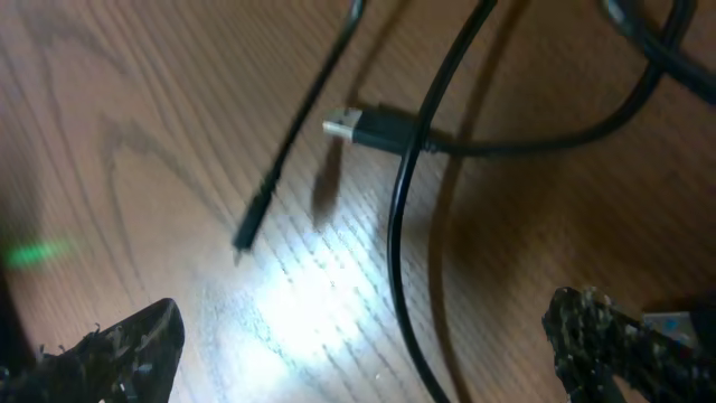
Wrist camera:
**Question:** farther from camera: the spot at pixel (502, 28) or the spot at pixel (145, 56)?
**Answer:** the spot at pixel (145, 56)

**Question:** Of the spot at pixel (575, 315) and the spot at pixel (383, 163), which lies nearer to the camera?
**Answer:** the spot at pixel (575, 315)

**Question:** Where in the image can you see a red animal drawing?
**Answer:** I'd need a view that shows the red animal drawing, and this one doesn't.

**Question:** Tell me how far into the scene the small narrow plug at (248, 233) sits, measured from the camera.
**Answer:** 17.1 centimeters

